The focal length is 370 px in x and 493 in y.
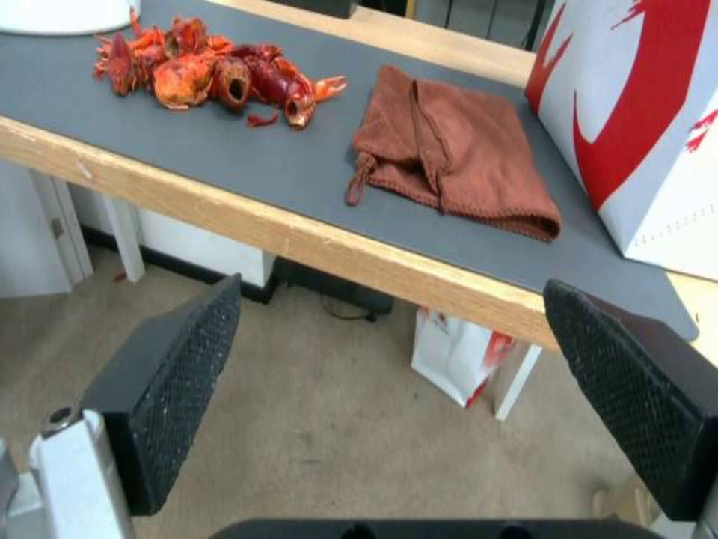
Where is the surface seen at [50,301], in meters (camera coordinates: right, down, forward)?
(-0.967, 0.057, 1.125)

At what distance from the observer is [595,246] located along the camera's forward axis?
0.909 ft

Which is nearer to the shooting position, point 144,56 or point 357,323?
point 144,56

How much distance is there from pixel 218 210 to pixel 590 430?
121.9cm

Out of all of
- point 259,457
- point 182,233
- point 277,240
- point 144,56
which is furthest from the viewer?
point 182,233

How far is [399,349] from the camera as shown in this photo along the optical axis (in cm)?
119.4

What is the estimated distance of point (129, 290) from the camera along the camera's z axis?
46.88 inches

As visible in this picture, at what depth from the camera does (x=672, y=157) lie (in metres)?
0.237

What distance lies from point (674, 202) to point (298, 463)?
2.836 ft

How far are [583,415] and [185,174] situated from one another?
1247mm

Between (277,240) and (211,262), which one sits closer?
(277,240)

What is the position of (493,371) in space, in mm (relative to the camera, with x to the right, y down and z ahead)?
(384, 208, 1059)

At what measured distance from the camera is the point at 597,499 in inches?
37.79

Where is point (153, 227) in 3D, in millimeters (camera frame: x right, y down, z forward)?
(-698, -122, 1219)

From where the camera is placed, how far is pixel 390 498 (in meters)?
0.896

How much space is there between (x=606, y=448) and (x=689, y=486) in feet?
4.061

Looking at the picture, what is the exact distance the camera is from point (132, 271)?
3.931ft

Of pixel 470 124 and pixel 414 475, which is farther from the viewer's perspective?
pixel 414 475

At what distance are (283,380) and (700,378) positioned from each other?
1.055 metres

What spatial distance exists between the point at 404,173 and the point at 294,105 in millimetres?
117

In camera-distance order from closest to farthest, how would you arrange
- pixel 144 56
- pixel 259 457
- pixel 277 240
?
pixel 277 240
pixel 144 56
pixel 259 457

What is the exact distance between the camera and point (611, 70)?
0.298 meters

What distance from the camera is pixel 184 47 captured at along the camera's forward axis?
327 millimetres
